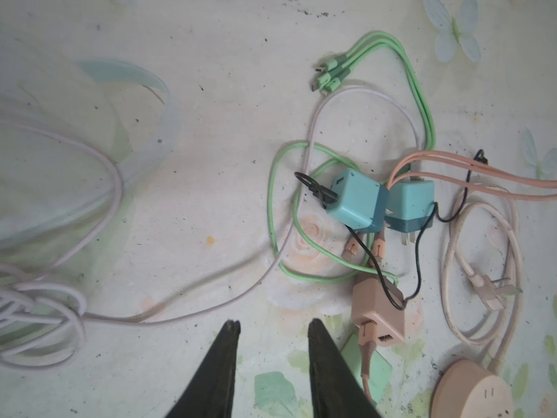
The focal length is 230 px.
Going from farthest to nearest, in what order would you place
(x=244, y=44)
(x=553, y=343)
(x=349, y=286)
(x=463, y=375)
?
(x=553, y=343), (x=463, y=375), (x=349, y=286), (x=244, y=44)

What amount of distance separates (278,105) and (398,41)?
0.158m

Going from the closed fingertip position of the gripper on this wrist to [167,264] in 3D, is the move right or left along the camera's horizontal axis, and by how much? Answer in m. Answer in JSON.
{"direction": "left", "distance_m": 0.079}

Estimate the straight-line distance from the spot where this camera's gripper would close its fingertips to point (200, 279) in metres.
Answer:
0.104

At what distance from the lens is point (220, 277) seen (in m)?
0.188

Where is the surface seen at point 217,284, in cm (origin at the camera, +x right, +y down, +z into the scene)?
(-4.9, 5.5, 18.7)

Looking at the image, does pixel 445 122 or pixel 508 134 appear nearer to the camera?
pixel 445 122

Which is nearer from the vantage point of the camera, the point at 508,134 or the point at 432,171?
the point at 432,171

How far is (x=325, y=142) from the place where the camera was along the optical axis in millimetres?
222

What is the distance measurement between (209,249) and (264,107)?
0.120 metres

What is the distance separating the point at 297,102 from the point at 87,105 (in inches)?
6.23

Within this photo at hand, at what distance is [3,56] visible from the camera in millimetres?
137

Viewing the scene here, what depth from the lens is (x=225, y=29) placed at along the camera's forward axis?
0.612ft

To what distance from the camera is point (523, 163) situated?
0.346 metres

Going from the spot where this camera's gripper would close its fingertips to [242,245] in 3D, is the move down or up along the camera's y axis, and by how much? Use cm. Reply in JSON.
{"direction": "up", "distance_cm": 2.0}

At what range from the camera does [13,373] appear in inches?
5.64

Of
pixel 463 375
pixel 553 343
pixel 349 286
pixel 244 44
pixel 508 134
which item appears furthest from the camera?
pixel 553 343

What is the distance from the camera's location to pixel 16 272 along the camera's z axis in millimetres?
131

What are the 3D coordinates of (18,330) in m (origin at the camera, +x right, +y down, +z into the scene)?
(-0.161, 0.071, 0.144)

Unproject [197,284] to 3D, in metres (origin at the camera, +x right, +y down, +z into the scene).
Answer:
(-0.063, 0.054, 0.181)

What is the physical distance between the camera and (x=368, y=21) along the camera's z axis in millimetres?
240

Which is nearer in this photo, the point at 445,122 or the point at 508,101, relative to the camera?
the point at 445,122

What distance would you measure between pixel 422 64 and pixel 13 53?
1.188 feet

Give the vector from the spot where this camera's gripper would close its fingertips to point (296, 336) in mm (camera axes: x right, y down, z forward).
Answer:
(18, 58, 117)

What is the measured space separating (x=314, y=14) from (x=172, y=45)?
13.5 centimetres

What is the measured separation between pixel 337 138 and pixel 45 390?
10.97 inches

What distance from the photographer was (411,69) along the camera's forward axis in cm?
25.5
